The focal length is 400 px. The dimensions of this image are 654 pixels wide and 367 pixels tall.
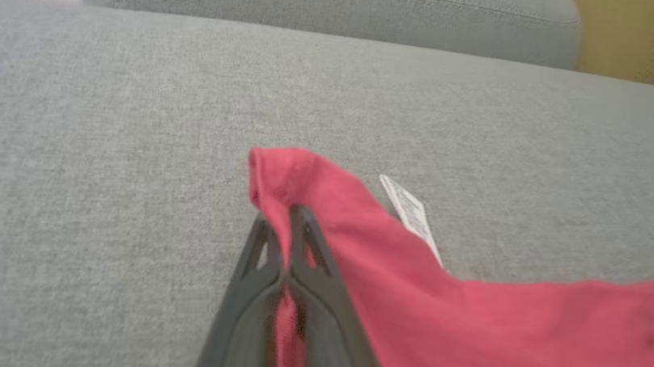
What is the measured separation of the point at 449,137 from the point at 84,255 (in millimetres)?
157

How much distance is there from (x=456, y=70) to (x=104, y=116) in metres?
0.19

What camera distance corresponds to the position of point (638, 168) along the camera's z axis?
0.22 metres

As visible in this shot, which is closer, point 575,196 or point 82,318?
point 82,318

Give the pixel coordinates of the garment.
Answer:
(536, 352)

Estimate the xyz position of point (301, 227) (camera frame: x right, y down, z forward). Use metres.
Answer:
(-0.006, 0.011, 0.096)

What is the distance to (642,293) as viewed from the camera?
15.5cm

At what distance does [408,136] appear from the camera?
0.18 m

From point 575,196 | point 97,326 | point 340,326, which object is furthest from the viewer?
point 575,196

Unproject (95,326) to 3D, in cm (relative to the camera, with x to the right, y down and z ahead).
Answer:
(-6.1, 3.8, 9.7)

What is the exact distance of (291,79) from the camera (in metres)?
0.19

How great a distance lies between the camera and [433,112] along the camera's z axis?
0.20 metres

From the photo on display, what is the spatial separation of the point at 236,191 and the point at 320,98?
7.1 cm

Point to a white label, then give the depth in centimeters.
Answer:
(410, 211), 15.1 centimeters

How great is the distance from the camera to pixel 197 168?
5.44 inches

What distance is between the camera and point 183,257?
116 mm

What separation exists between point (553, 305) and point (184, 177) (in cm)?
13.4

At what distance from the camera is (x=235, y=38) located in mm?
202
